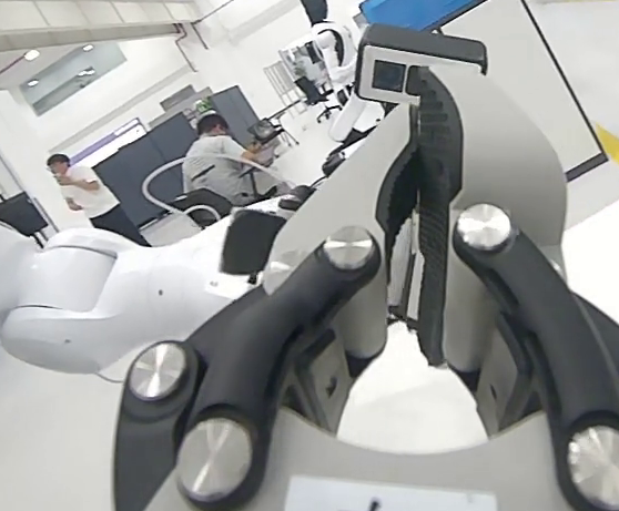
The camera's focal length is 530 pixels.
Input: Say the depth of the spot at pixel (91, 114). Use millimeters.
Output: 6233 millimeters
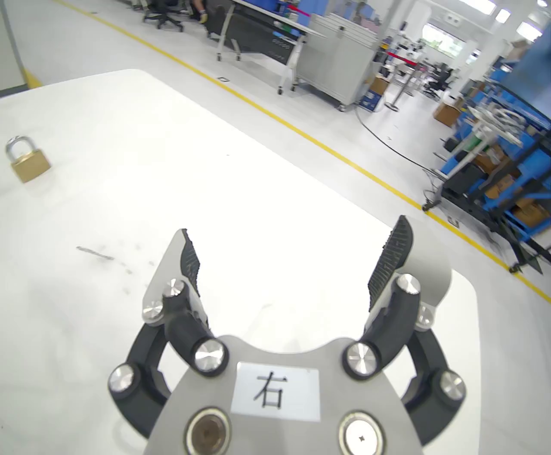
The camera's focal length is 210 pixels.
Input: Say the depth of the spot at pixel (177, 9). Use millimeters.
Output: 3043 millimeters
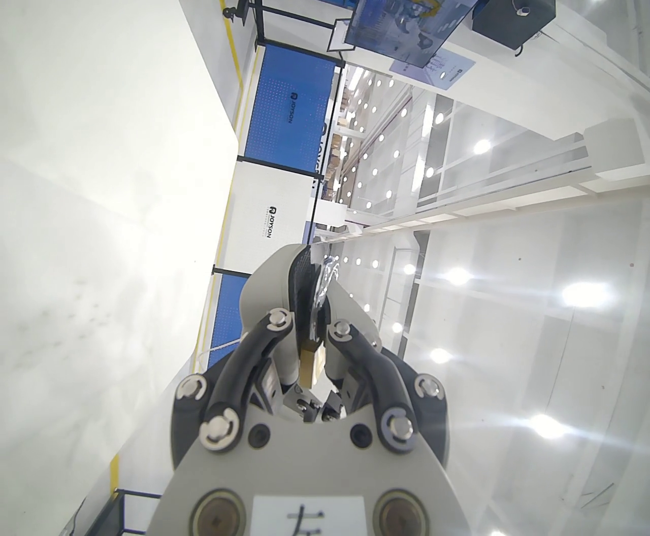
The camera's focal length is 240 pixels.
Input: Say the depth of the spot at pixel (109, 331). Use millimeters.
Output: 265 millimeters
